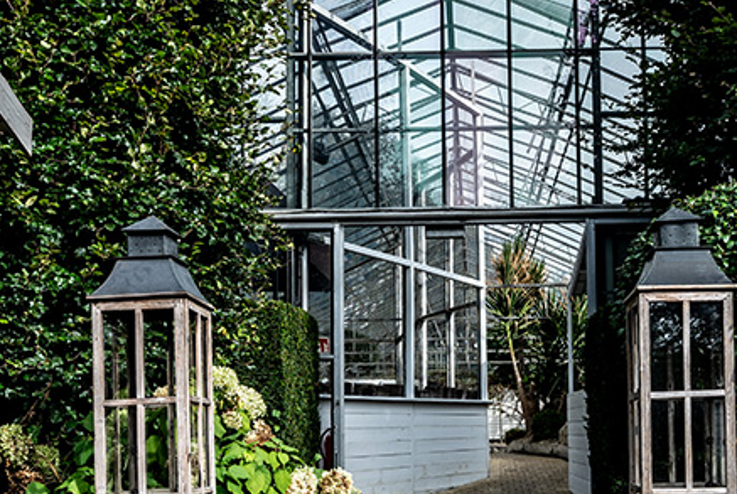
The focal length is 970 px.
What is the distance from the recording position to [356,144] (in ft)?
35.9

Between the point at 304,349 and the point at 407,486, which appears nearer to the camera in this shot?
the point at 304,349

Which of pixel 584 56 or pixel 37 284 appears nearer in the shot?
pixel 37 284

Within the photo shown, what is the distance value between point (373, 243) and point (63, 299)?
712 centimetres

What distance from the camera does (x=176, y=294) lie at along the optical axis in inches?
186

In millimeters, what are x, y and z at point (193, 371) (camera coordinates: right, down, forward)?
(-919, 668, 5233)

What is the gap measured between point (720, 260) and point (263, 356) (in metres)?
4.34

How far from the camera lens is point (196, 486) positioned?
5.04 meters

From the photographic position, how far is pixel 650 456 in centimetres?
447

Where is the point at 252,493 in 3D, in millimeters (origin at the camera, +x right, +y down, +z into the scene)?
(-632, 1361, 5364)

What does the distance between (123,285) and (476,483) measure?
10.2 metres

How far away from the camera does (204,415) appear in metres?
5.04

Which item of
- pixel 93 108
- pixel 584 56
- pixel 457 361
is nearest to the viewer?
pixel 93 108

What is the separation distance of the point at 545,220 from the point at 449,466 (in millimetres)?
5030

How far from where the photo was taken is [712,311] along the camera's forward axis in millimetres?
4686

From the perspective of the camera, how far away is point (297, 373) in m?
8.79

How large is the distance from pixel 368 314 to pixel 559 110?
3648 millimetres

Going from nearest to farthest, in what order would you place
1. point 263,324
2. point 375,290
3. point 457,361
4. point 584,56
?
1. point 263,324
2. point 584,56
3. point 375,290
4. point 457,361

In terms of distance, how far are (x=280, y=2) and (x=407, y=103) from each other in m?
3.66

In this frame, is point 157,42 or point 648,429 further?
point 157,42

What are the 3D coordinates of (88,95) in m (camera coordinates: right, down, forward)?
(-1.75, -0.95, 6.38)

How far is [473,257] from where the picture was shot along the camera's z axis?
54.7ft

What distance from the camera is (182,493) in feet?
15.1
